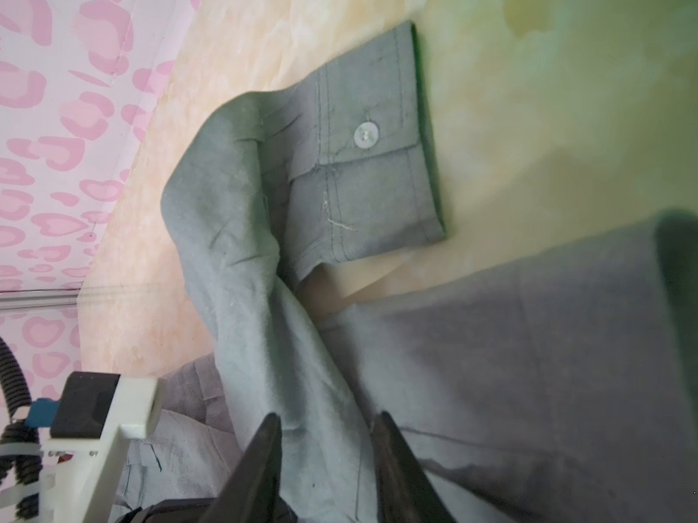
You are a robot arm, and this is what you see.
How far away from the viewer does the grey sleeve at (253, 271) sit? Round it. ~14 cm
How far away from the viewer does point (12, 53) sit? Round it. ~27 cm
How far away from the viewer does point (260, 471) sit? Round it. ~7 cm
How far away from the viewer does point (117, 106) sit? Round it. ~35 cm
